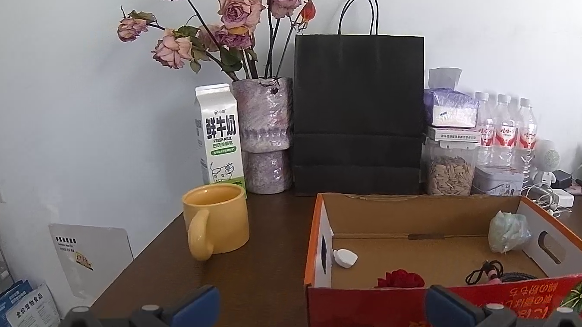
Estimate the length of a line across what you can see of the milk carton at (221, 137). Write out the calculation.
Actual size ≈ 8.0 cm
Edges: (197, 140), (239, 135)
Apparent size = √((239 − 197)² + (140 − 135)²) = 42 px
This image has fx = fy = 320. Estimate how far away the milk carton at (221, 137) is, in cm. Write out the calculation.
Depth = focal length × actual size ÷ apparent size = 320 × 8.0 ÷ 42 = 61.0 cm
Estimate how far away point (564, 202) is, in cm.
57.4
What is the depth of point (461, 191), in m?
0.630
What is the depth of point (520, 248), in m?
0.419
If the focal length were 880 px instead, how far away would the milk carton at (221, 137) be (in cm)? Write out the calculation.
Depth = focal length × actual size ÷ apparent size = 880 × 8.0 ÷ 42 = 167.6 cm
